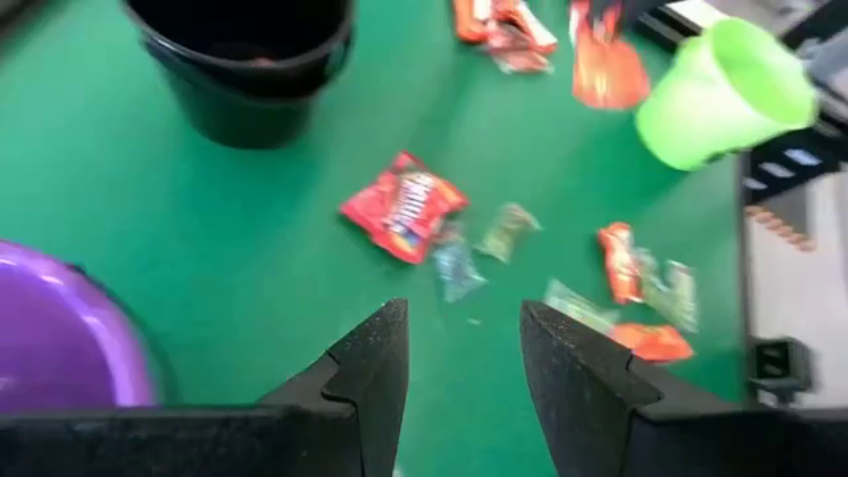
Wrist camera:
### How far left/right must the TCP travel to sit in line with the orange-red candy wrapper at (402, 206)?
Left: 0.033 m.

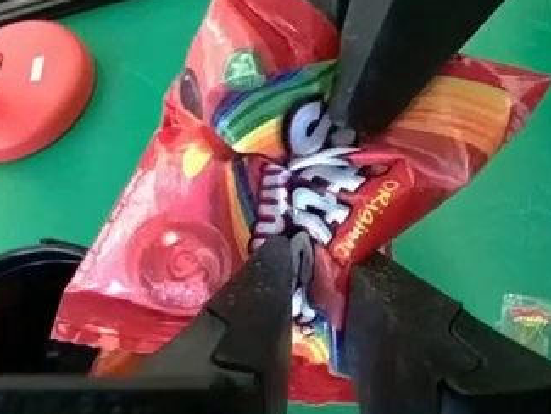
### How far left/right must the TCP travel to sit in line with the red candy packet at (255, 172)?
Left: 0.012 m.

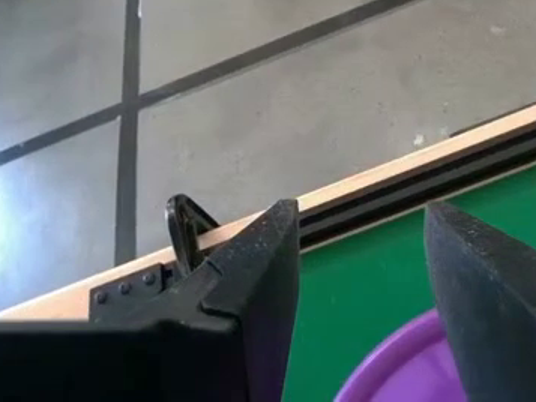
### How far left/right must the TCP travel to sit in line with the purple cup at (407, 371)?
Right: 0.023 m.

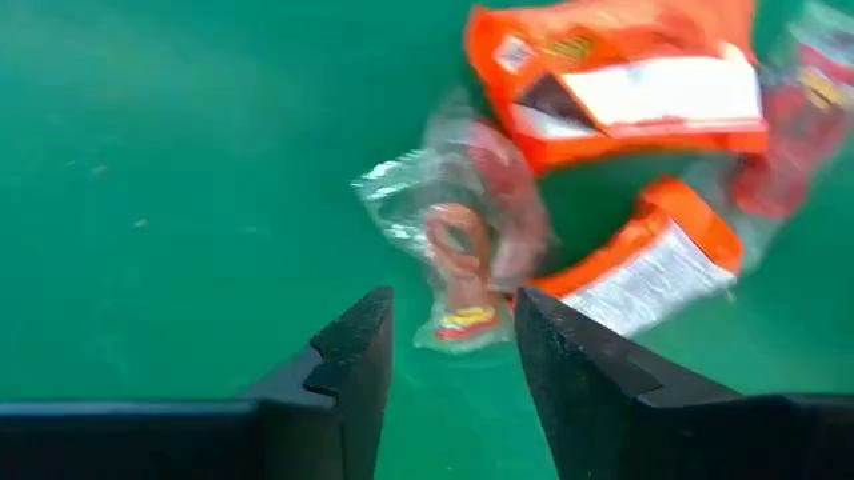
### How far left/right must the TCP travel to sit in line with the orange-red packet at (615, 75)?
Right: 0.045 m.

